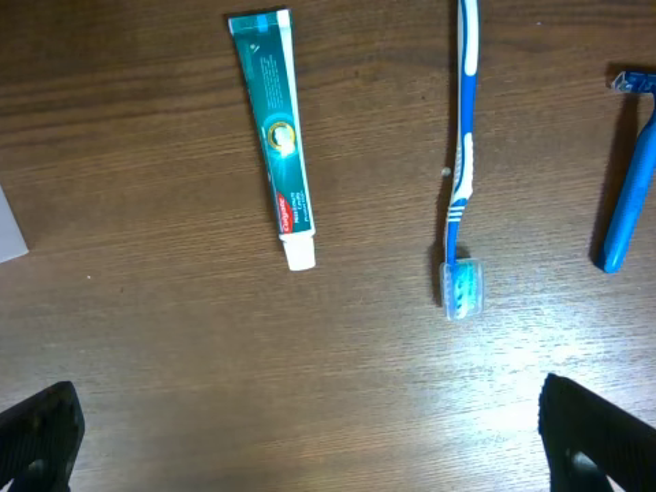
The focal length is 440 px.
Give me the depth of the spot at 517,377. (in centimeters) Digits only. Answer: 30.3
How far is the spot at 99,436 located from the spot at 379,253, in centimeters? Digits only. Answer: 23.6
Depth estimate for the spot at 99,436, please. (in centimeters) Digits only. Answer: 30.3
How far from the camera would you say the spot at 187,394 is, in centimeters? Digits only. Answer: 29.8
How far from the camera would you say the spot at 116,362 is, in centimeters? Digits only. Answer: 29.2
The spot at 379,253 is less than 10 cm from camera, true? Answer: no
